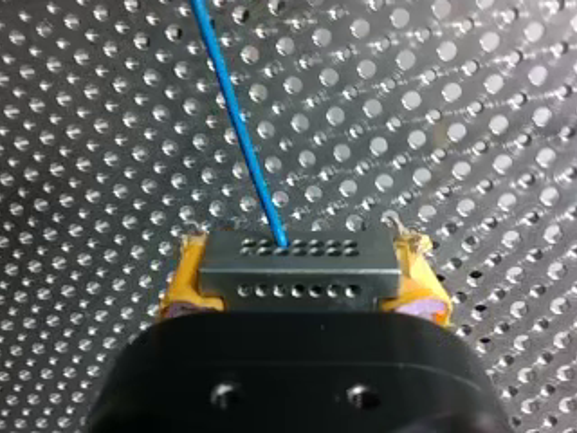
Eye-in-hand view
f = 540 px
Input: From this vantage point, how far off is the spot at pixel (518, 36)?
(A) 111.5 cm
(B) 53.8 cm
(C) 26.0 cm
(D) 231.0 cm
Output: C
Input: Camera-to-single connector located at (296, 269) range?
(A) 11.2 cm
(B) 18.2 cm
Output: A
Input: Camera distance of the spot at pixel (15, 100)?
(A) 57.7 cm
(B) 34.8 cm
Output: B
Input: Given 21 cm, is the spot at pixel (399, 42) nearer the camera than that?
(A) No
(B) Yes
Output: A
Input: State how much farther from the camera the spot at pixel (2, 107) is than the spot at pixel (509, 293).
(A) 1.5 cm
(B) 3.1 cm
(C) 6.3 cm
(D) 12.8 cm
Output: C
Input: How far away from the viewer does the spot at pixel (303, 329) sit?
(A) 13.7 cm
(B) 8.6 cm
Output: B
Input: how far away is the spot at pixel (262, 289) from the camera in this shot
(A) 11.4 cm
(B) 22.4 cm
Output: A
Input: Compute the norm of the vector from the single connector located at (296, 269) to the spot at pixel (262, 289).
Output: 0.9 cm.
